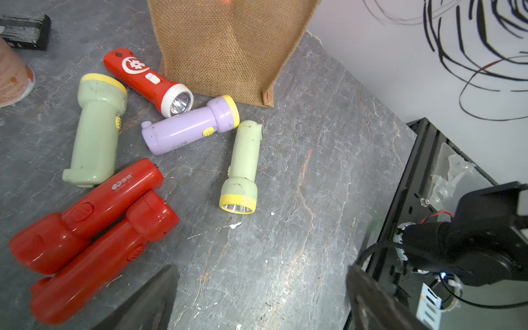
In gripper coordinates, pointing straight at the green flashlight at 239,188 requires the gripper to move down.
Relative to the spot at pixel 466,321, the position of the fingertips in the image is higher.
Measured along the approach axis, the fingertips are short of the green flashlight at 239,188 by 12.1 cm.
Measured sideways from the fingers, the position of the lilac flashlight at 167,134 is 11.5 cm to the left.
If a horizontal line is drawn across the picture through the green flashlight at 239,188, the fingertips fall below it.
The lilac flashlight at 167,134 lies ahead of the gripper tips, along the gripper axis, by 15.6 cm.
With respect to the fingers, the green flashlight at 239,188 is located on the left.
